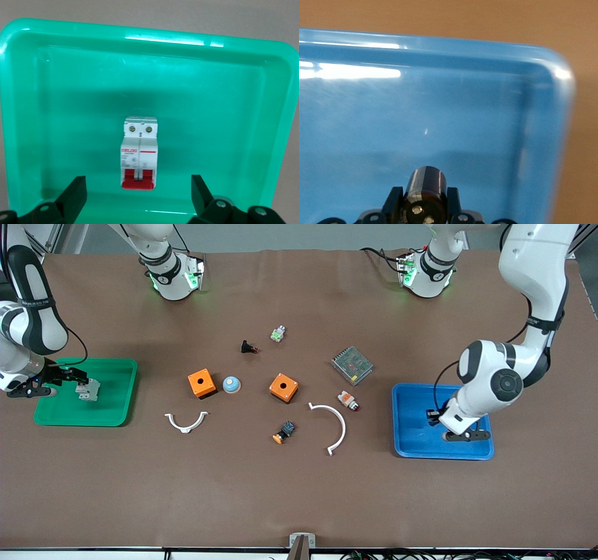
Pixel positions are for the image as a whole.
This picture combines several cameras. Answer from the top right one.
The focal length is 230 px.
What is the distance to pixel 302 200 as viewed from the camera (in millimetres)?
234

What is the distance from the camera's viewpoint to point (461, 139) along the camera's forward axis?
235 millimetres

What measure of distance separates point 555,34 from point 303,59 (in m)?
0.243

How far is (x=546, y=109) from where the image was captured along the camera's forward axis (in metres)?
0.218

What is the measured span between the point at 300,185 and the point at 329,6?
18.5 centimetres

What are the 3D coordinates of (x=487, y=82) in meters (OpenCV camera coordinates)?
(0.038, -0.028, 0.228)

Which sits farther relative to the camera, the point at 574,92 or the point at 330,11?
the point at 574,92

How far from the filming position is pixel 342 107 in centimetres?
22.3

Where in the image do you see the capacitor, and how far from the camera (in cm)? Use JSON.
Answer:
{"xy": [425, 197], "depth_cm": 13.2}

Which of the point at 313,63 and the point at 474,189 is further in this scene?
the point at 474,189

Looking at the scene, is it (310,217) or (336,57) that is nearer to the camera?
(336,57)

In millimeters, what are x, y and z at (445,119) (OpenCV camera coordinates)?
(-4, 8, 231)

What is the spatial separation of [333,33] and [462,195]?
7.84 inches

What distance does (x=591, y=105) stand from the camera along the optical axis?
238 mm

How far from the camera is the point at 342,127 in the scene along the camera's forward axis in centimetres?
22.6

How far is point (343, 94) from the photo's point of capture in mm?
222

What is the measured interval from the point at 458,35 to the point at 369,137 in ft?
0.443

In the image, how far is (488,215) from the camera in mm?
249
